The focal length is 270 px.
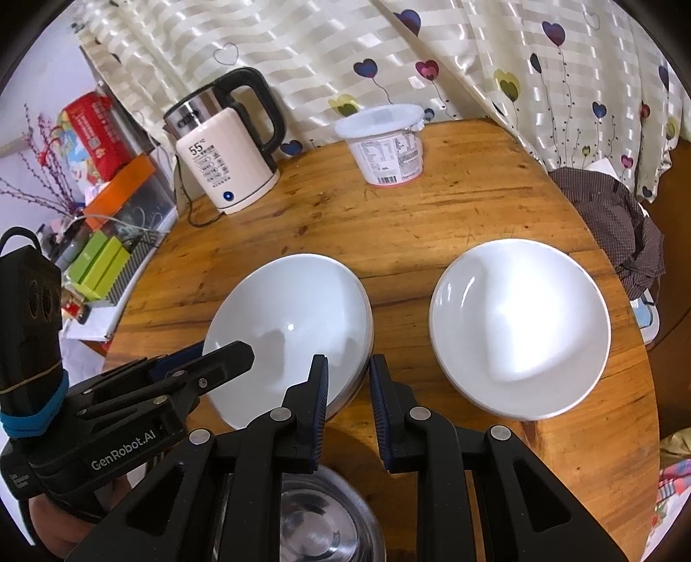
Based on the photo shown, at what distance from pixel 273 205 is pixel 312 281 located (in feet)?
0.94

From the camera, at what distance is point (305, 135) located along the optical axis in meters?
0.48

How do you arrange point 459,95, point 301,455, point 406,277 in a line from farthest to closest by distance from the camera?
1. point 459,95
2. point 406,277
3. point 301,455

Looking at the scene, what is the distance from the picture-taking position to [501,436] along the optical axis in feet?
0.20

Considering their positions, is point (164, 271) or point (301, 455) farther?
point (164, 271)

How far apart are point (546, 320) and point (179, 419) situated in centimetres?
20.9

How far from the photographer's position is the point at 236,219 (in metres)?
0.43

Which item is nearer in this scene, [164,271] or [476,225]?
[476,225]

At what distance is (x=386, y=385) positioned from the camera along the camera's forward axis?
0.313ft

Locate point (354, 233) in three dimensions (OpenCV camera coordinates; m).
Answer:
(0.011, -0.068, 0.294)

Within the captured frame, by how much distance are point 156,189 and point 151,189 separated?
0.02 m

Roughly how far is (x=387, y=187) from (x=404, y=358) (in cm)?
23.3

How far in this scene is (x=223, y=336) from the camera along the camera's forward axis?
165 millimetres

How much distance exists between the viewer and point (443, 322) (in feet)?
0.45

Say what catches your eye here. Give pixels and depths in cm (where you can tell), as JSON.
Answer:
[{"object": "dark cloth", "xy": [613, 216]}, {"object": "white lidded tub", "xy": [385, 143], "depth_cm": 26.9}, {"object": "steel bowl", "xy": [320, 519], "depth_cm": 13.3}, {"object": "electric kettle", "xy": [229, 151], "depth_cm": 36.5}, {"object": "large white bowl", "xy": [290, 320], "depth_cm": 18.2}]

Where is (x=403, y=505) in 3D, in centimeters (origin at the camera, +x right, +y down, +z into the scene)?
(3.8, 13.7, 12.8)

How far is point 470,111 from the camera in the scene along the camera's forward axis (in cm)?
42.3

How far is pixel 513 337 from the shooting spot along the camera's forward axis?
5.84 inches
